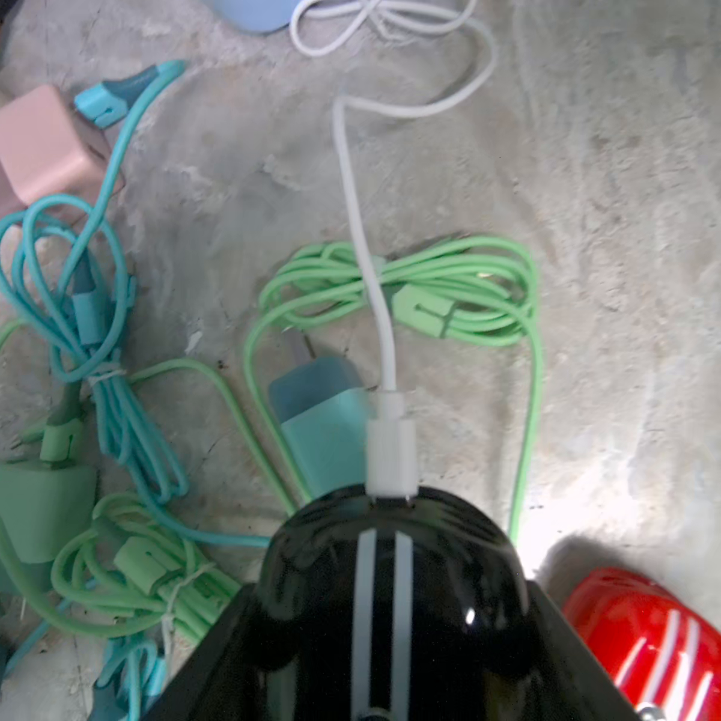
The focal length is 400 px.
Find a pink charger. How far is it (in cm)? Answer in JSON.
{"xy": [38, 151], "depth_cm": 16.4}
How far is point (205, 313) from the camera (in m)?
0.181
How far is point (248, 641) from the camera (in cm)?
7.0
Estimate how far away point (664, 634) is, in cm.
13.3
